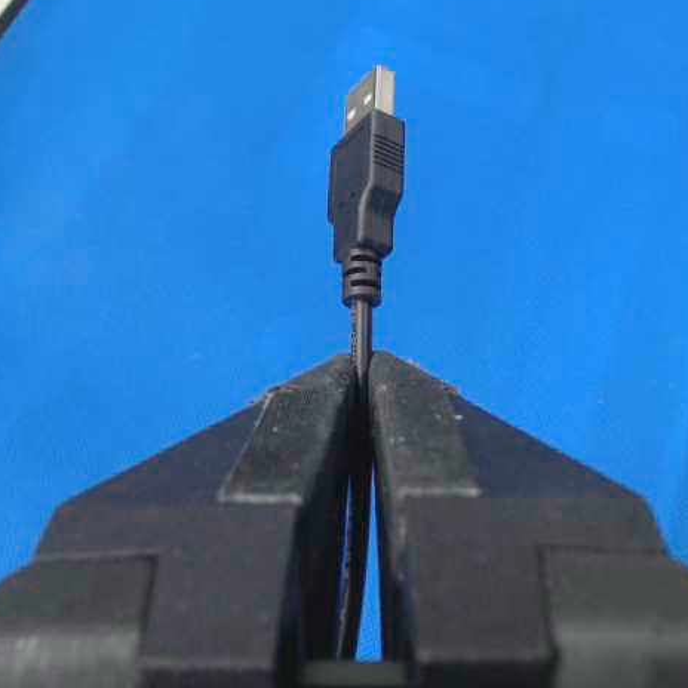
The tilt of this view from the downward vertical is 27 degrees.
